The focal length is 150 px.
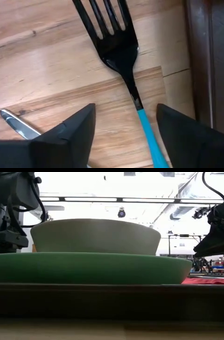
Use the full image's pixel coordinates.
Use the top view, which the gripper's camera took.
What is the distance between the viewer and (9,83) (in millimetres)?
106

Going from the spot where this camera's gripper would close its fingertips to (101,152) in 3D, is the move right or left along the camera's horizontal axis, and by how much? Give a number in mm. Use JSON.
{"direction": "left", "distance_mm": 20}

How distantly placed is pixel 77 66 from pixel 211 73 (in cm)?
8.7

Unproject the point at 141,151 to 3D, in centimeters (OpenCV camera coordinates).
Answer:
(2.5, 5.6, 12.6)

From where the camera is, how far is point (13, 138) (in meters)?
0.124

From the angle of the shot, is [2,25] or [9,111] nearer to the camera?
[2,25]

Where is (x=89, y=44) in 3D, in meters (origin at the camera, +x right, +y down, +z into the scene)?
(-0.014, -0.025, 0.095)

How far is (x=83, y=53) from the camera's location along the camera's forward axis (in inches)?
3.82

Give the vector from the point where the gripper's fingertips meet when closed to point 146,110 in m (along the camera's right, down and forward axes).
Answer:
(0.013, -0.001, 0.002)

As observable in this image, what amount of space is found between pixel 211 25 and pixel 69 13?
8.2 cm

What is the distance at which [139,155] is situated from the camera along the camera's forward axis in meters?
0.128

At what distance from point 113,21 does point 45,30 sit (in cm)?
4.2

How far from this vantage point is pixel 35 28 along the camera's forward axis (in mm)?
92

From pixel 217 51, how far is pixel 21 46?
12.2 centimetres

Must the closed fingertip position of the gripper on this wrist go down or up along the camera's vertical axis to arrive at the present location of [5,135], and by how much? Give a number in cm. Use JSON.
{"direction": "down", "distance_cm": 2.2}

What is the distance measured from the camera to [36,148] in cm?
3.9

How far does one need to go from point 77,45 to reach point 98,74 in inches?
0.89

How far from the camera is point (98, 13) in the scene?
0.087 metres

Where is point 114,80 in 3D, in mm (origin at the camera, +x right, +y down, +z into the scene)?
(2, -2, 103)

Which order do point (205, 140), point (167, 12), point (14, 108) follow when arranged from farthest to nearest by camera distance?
point (14, 108) > point (167, 12) > point (205, 140)

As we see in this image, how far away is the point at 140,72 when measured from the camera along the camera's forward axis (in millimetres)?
101

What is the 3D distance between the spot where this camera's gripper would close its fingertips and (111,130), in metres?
0.023

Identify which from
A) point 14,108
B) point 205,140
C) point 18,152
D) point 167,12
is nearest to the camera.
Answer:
point 18,152

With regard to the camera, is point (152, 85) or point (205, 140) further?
point (152, 85)

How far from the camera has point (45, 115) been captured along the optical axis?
0.115m

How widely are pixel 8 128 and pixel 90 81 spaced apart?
80 millimetres

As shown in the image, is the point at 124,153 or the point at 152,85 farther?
the point at 124,153
